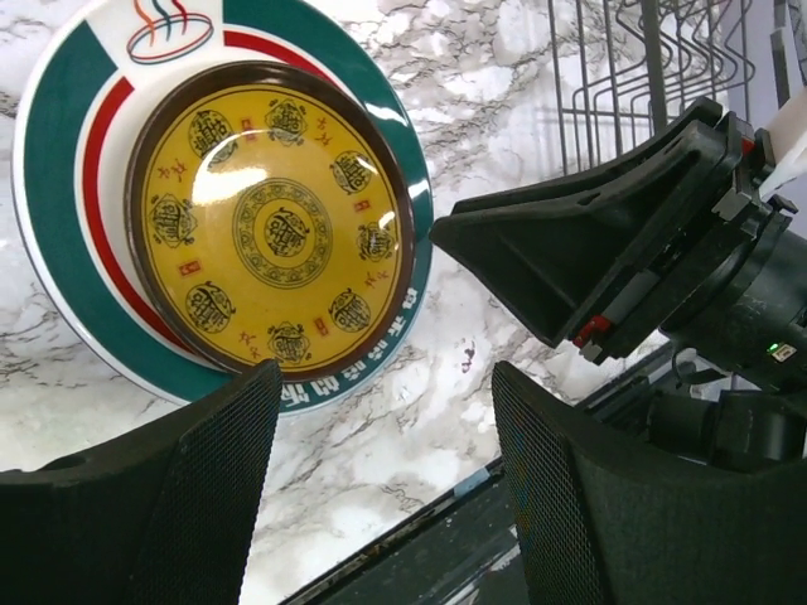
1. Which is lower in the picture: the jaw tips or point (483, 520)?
Point (483, 520)
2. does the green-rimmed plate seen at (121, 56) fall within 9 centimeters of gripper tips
No
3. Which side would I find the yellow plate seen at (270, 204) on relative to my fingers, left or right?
Left
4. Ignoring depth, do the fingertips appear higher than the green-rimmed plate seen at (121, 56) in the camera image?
No
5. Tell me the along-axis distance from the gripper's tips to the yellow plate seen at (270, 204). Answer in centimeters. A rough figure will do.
11 centimeters
